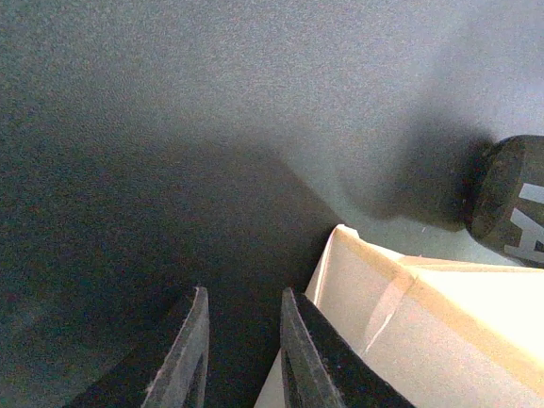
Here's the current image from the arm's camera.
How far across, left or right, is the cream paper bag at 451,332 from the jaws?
0.054 m to the right

